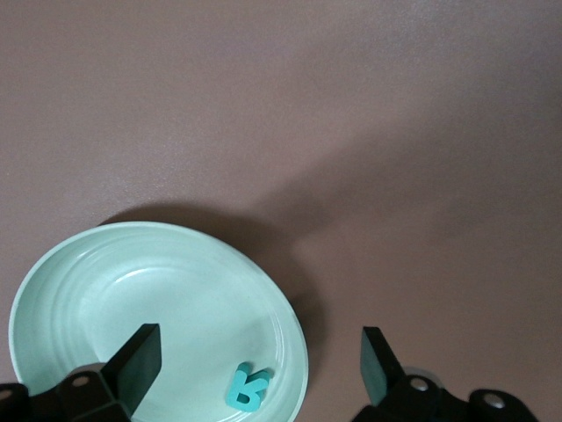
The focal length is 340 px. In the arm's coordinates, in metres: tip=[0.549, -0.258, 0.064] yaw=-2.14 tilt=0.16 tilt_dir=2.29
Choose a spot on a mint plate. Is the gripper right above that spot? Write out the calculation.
Mint plate: pixel (53, 289)
Spot straight below the gripper: (271, 289)
Offset right in the image ≈ -0.149 m
Offset up in the image ≈ -0.001 m
Image right, in the arm's axes = (cos(yaw), sin(yaw)) = (cos(-2.14), sin(-2.14)) = (-0.539, -0.842)
Image up, in the arm's axes = (-sin(yaw), cos(yaw)) = (0.842, -0.539)
Move = offset right × image right + offset up × image up = -0.149 × (-0.539, -0.842) + (-0.001) × (0.842, -0.539) = (0.079, 0.126) m
New position = tip + move = (0.549, -0.258) + (0.079, 0.126) = (0.628, -0.132) m
Length of the move = √(0.079² + 0.126²) = 0.149 m
Lined up (within 0.02 m)? 0.149 ≥ 0.02, so no
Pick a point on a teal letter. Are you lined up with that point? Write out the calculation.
Teal letter: pixel (247, 387)
Spot straight below the gripper: (271, 289)
Offset right in the image ≈ -0.020 m
Offset up in the image ≈ -0.078 m
Image right, in the arm's axes = (cos(yaw), sin(yaw)) = (cos(-2.14), sin(-2.14)) = (-0.539, -0.842)
Image up, in the arm's axes = (-sin(yaw), cos(yaw)) = (0.842, -0.539)
Move = offset right × image right + offset up × image up = -0.020 × (-0.539, -0.842) + (-0.078) × (0.842, -0.539) = (-0.055, 0.059) m
New position = tip + move = (0.549, -0.258) + (-0.055, 0.059) = (0.494, -0.199) m
Length of the move = √((-0.055)² + 0.059²) = 0.081 m
Lined up (within 0.02 m)? 0.081 ≥ 0.02, so no
